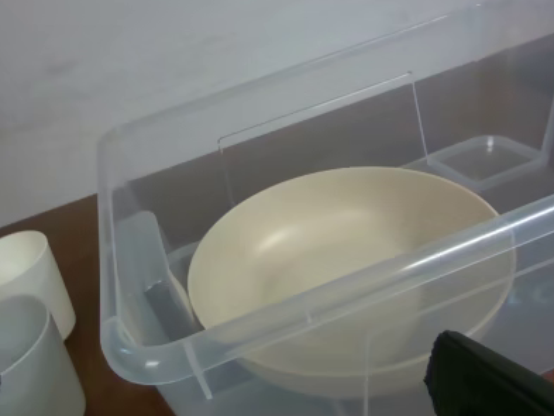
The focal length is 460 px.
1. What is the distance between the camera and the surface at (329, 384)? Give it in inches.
7.8 in
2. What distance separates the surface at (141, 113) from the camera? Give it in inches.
22.4 in
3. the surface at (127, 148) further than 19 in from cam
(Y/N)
N
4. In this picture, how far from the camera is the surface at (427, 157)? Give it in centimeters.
48.3 cm
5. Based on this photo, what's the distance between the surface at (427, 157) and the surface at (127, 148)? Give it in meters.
0.297 m
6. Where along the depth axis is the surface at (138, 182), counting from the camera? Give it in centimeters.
38.9 cm
